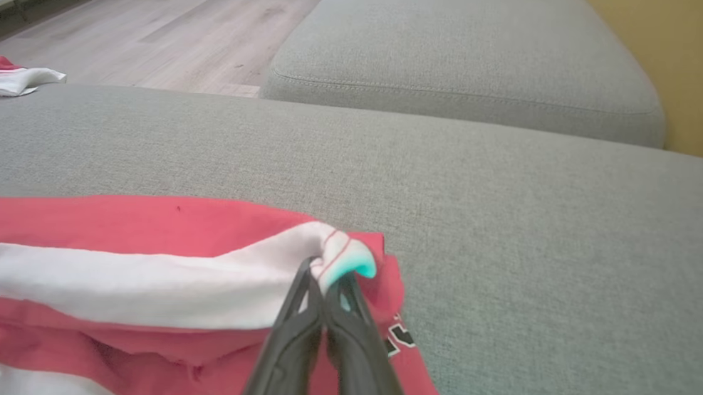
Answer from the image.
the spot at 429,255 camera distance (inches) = 8
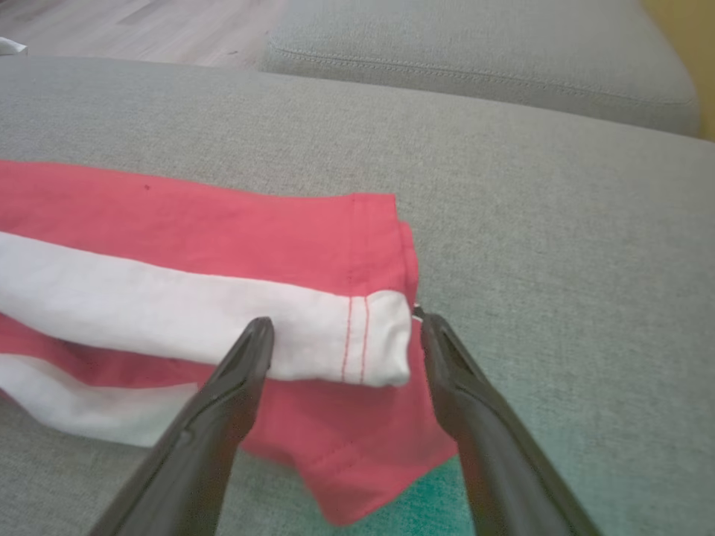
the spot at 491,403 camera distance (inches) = 3
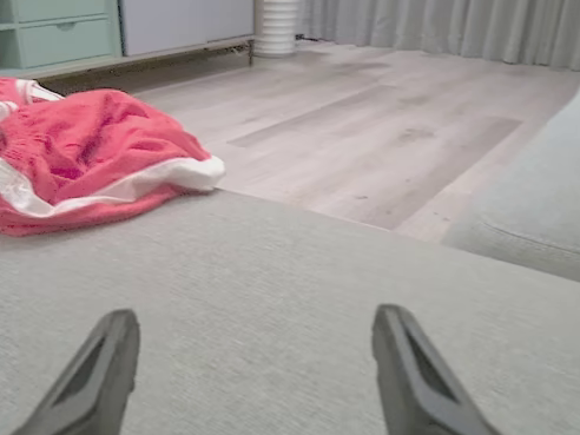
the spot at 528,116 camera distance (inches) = 94
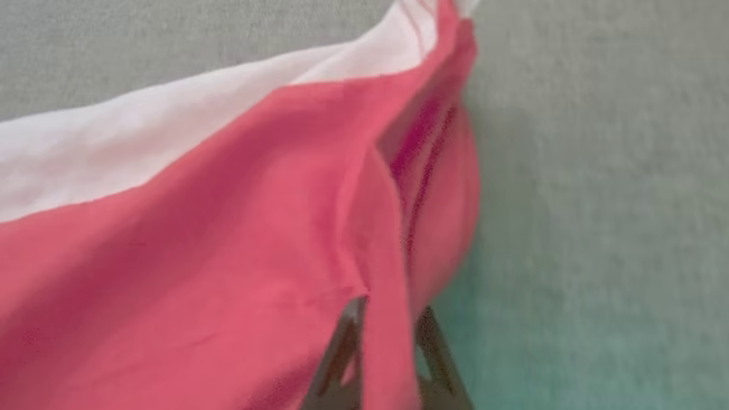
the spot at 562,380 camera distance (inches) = 4
